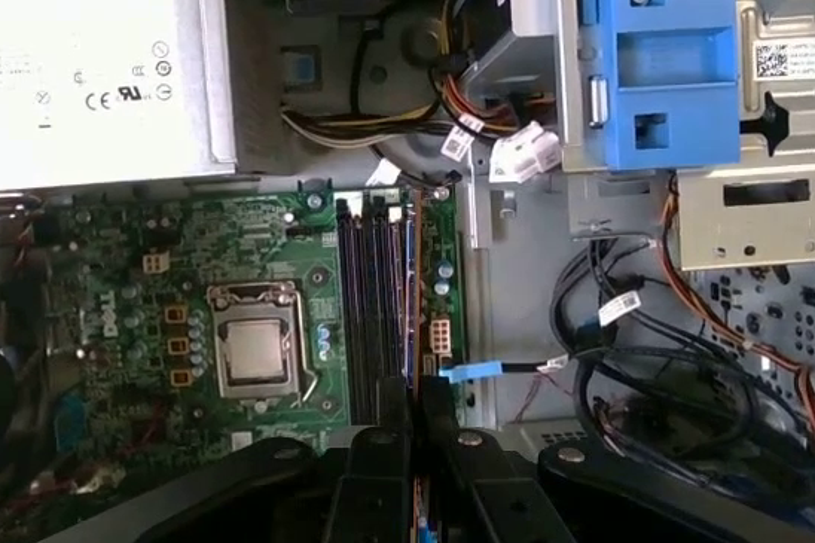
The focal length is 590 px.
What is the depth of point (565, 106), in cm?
18.3
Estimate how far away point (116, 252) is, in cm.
33.5
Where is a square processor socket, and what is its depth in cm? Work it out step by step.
Position in the image: (258, 316)
Edges: (252, 283), (265, 396)
Apparent span = sqrt((265 - 252)^2 + (396 - 283)^2) = 114 px
True span ≈ 6.5 cm
Distance from the camera = focal length * true span / apparent span = 590 * 6.5 / 114 = 33.6 cm
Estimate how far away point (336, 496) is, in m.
0.091
